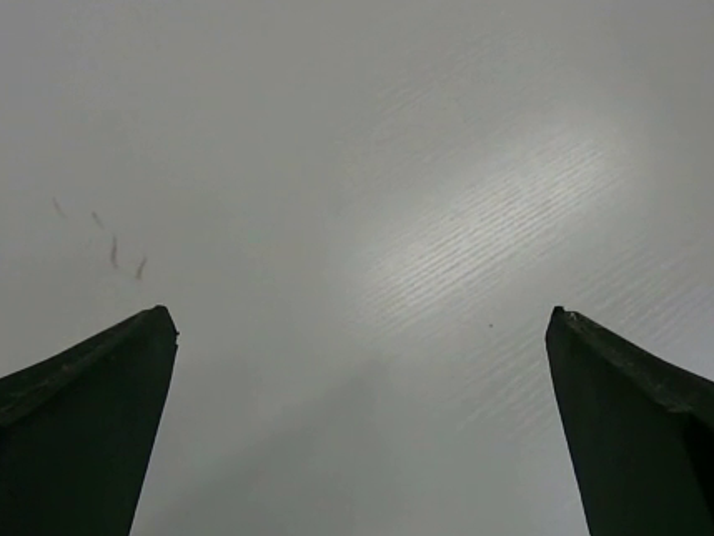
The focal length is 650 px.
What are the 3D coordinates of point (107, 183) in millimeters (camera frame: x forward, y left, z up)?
(364, 138, 47)

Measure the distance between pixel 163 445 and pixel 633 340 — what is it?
26.6cm

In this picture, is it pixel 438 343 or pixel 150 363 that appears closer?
pixel 150 363

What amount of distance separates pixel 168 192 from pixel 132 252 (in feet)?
0.126

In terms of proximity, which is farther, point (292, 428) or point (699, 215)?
point (699, 215)

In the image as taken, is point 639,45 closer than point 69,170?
No

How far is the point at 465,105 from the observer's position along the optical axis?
14.95 inches

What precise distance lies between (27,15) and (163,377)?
314 millimetres

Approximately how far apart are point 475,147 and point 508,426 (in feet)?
0.526

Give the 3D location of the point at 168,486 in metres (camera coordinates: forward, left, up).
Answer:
(0.349, 0.098, -0.114)

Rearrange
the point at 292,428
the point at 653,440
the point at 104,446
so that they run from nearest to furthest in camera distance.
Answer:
the point at 653,440 → the point at 104,446 → the point at 292,428

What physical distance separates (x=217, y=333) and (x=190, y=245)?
51mm

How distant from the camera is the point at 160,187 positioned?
366mm

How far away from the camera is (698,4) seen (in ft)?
1.297

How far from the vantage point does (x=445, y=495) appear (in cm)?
35.5

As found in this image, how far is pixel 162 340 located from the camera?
0.483ft

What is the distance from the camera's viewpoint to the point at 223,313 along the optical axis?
360 millimetres

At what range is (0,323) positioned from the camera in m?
0.353

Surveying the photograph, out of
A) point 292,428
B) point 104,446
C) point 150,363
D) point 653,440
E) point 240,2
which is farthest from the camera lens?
point 240,2

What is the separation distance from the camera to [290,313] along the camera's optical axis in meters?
0.362

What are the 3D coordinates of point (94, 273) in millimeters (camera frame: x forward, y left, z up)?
(359, 142, -3)

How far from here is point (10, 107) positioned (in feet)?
1.200

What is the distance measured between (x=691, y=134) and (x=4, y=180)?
0.399m
